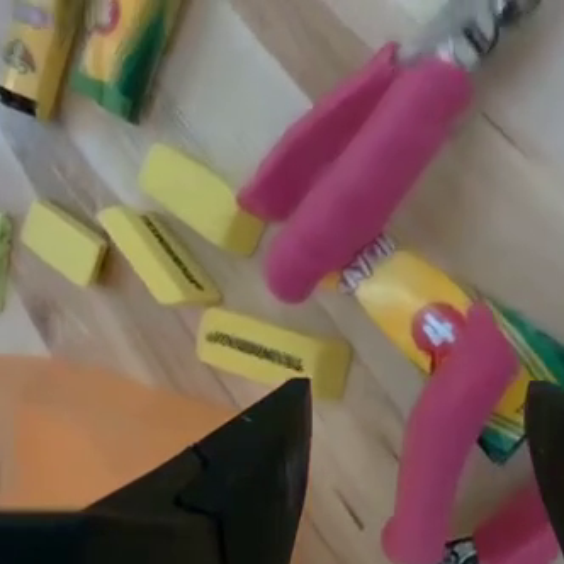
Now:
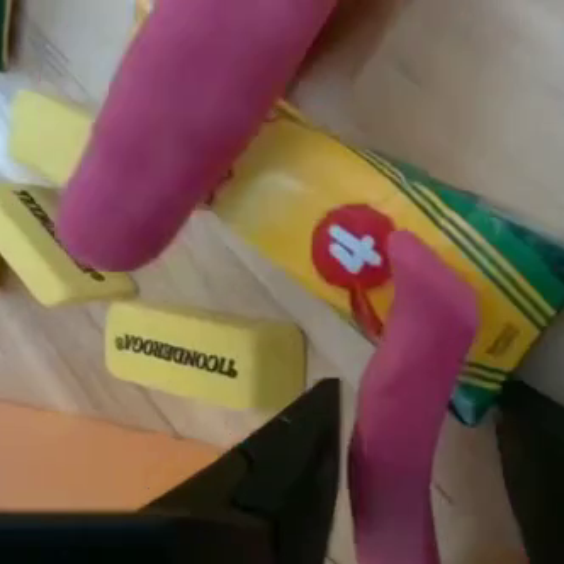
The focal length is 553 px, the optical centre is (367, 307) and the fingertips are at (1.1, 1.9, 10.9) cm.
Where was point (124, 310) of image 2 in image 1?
[219, 314]
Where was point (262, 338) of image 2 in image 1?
[323, 349]
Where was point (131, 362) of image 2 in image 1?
[219, 352]
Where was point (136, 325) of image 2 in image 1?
[227, 326]
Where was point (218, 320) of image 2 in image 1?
[294, 331]
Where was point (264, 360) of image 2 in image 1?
[321, 364]
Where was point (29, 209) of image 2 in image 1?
[150, 230]
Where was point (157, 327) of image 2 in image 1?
[245, 330]
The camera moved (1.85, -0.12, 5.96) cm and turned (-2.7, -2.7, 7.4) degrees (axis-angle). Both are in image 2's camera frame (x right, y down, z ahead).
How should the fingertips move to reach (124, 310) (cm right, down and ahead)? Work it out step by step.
Same point in image 1: (219, 314)
Lens distortion: small
Without the rotation = (219, 314) rotated by (2.7, 2.7, -7.4) degrees = (247, 305)
Shift in x = 247 - 124 = 123 px
Pixels from centre = 247 - 367 = -120 px
Depth = (focal length * move right - pixels from centre * move ahead) / shift = (553 * 1.85 - (-120) * 5.96) / 123 = (1023.05 - (-715.2)) / 123 = 1738.25 / 123 = 14.1 cm
Right of the camera = (x - centre x) * depth / focal length = (124 - 367) * 14.1 / 553 = -6.2 cm
Down from the camera = (y - centre y) * depth / focal length = (310 - 307) * 14.1 / 553 = 0.1 cm
Offset = (right, down, depth) - fingertips = (-6.2, 0.1, 14.1) - (1.1, 1.9, 10.9) = (-7.3, -1.8, 3.2) cm
Between the fingers? no
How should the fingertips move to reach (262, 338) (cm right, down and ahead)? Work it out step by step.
Same point in image 1: (323, 349)
Lens distortion: small
Without the rotation = (323, 349) rotated by (2.7, 2.7, -7.4) degrees = (353, 326)
Shift in x = 353 - 262 = 91 px
Pixels from centre = 353 - 367 = -14 px
Depth = (focal length * move right - pixels from centre * move ahead) / shift = (553 * 1.85 - (-14) * 5.96) / 91 = (1023.05 - (-83.44)) / 91 = 1106.49 / 91 = 12.2 cm
Right of the camera = (x - centre x) * depth / focal length = (262 - 367) * 12.2 / 553 = -2.3 cm
Down from the camera = (y - centre y) * depth / focal length = (338 - 307) * 12.2 / 553 = 0.7 cm
Offset = (right, down, depth) - fingertips = (-2.3, 0.7, 12.2) - (1.1, 1.9, 10.9) = (-3.4, -1.2, 1.3) cm
Between the fingers? no
